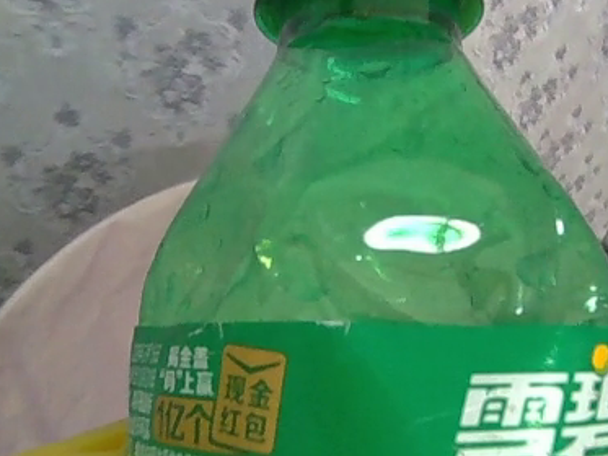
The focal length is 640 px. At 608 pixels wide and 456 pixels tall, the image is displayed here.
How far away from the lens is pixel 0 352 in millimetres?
210

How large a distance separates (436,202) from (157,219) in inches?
8.23

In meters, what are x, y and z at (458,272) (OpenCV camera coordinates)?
(0.015, 0.004, 0.059)

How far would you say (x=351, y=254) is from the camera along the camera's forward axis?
6.0 centimetres

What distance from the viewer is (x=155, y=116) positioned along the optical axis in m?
0.346

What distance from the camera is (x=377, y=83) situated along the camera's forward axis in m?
0.072

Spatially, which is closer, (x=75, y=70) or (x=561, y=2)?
(x=75, y=70)

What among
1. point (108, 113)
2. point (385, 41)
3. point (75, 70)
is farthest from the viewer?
point (108, 113)

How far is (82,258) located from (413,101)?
0.191 metres

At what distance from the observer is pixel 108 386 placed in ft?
0.945

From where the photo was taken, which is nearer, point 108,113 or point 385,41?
point 385,41

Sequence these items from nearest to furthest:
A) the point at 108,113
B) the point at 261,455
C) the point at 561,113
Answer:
the point at 261,455 → the point at 108,113 → the point at 561,113

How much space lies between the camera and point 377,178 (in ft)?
0.209

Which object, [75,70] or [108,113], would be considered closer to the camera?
[75,70]

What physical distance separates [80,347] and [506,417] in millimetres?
229

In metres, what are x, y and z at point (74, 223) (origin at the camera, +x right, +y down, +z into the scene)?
(-0.128, -0.003, 0.373)

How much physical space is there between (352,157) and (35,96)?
0.281 metres

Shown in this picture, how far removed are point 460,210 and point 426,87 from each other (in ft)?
0.056

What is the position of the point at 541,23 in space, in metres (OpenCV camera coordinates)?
(0.167, -0.144, 0.430)

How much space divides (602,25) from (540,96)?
70mm

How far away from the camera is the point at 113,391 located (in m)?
0.292

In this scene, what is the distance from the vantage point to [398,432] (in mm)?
52

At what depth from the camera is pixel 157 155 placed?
365 mm
